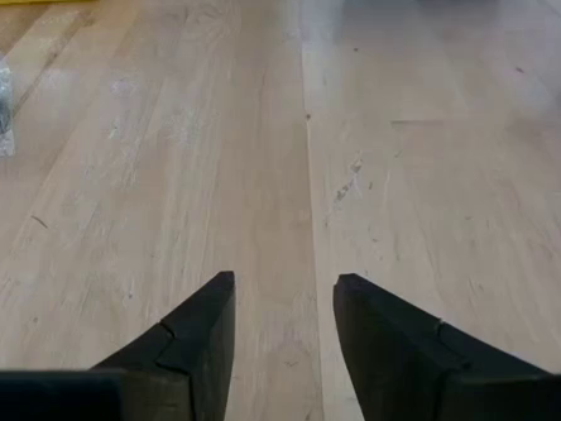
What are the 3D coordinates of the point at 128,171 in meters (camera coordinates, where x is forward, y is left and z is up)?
(0.215, 0.082, 0.021)

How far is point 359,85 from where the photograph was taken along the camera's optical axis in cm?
26.7

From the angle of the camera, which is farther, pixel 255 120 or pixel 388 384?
pixel 255 120

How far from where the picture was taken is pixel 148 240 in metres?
0.182

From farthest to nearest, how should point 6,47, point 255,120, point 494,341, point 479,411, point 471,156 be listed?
point 6,47, point 255,120, point 471,156, point 494,341, point 479,411

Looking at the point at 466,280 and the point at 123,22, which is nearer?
the point at 466,280

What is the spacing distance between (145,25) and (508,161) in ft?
0.947

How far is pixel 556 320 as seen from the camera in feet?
0.512

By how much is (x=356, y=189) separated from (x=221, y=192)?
6.6cm

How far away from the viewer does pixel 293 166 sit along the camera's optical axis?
21.5 centimetres

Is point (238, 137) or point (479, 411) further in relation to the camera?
point (238, 137)

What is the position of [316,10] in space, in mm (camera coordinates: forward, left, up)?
(346, -29, 165)

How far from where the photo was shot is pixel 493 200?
0.197m

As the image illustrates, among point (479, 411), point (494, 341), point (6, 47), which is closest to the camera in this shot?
point (479, 411)

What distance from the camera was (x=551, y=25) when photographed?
12.30 inches

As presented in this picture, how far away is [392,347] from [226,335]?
0.033 meters

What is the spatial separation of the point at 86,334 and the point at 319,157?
0.456 ft

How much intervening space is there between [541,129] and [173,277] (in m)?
0.206

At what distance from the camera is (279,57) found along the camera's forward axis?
29.5 centimetres

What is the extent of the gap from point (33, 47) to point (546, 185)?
0.367 metres

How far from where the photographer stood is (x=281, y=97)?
0.850ft

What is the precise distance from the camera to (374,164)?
0.704 feet

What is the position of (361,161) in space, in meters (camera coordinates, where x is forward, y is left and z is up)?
(0.217, -0.041, 0.025)
